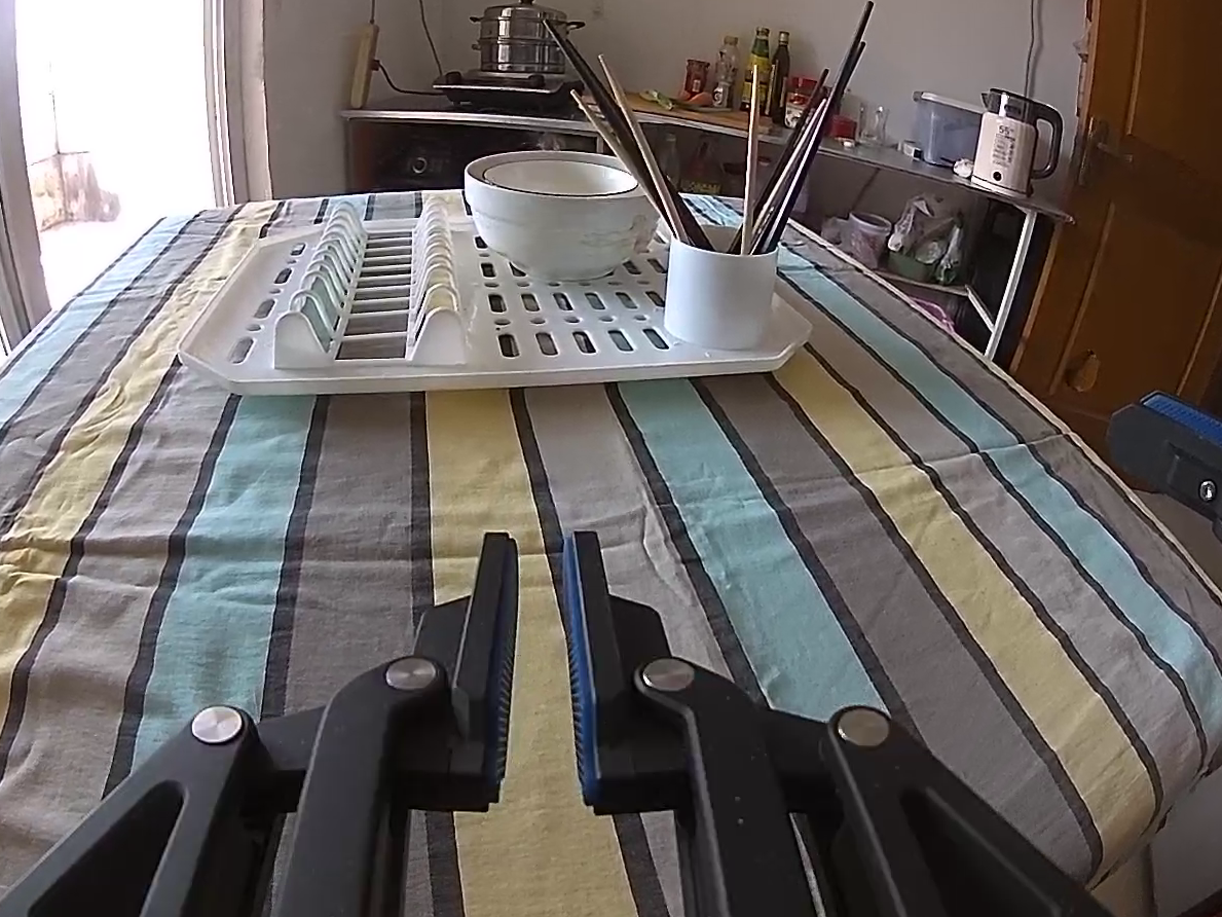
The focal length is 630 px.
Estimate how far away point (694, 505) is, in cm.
26.9
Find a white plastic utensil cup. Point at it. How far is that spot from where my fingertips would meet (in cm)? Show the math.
Where the fingertips would meet: at (545, 552), depth ≈ 13.1 cm
White plastic utensil cup: at (716, 305), depth ≈ 36.1 cm
Forward = object depth - fingertip depth = 36.1 - 13.1 = 23.0 cm
Right of the fingertips ≈ 10.0 cm
Down from the fingertips ≈ -8.3 cm
Straight-line distance = sqrt(forward^2 + right^2 + down^2) = sqrt(23.0^2 + 10.0^2 + (-8.3)^2) = 26.4 cm
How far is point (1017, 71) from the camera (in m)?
1.261
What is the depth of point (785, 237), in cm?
62.7
